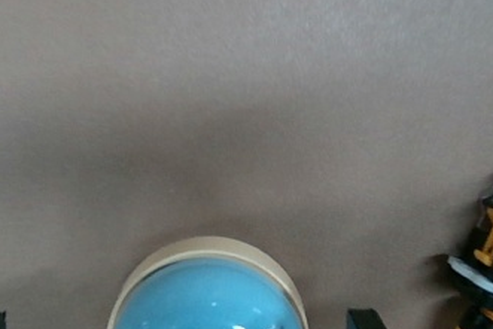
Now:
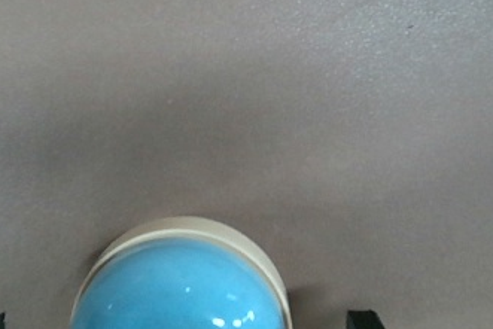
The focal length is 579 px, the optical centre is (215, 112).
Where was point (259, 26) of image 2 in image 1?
out of view
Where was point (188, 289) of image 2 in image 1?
moved
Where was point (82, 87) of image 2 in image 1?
out of view
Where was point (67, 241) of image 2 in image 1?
out of view
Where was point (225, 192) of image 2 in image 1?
out of view
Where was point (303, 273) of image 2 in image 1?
out of view
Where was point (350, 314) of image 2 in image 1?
on the gripper
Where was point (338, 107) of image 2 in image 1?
out of view
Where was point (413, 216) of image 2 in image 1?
out of view
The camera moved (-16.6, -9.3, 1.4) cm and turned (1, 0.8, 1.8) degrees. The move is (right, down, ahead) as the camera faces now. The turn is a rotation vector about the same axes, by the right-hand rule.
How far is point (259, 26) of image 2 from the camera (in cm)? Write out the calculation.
Match in image 1: out of view, so can't triangulate
Depth ≈ 16.6 cm
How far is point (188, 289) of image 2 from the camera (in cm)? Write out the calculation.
Match in image 1: it moved, so can't triangulate
Depth ≈ 14.0 cm
